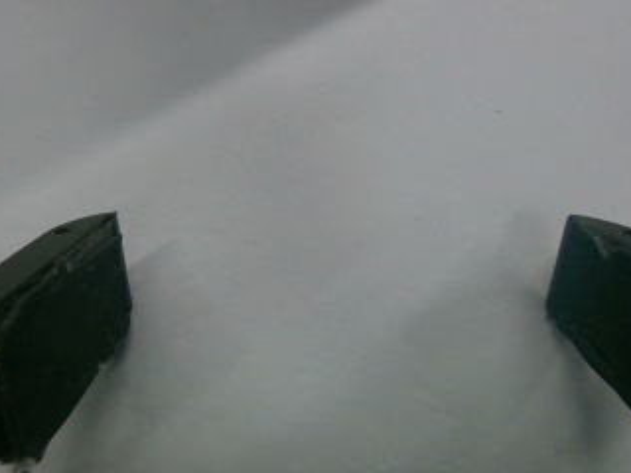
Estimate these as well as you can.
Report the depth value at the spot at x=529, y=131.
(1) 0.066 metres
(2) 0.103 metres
2
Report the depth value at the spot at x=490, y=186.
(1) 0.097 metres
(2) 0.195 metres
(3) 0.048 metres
1
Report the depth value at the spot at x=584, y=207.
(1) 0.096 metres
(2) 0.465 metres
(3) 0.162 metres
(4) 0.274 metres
1
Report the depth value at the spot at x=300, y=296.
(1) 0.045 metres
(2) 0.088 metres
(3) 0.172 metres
2
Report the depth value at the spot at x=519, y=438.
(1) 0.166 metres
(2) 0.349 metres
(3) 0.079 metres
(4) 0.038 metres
3
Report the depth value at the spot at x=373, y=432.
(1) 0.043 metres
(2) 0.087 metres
2
